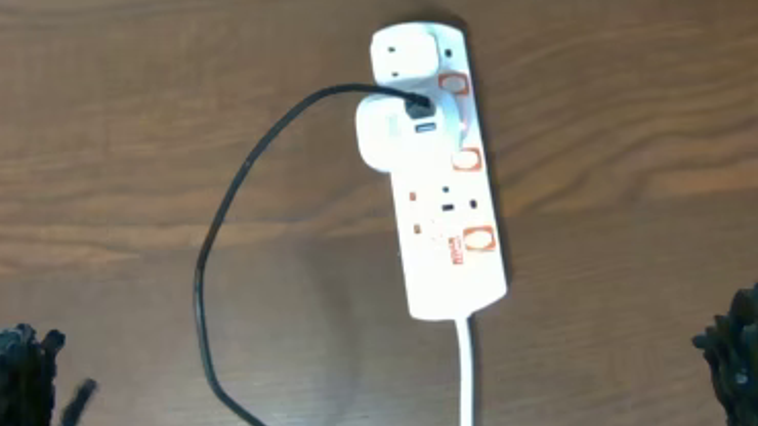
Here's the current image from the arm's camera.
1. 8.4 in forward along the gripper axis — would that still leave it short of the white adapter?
Yes.
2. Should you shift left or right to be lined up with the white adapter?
Right, that's it.
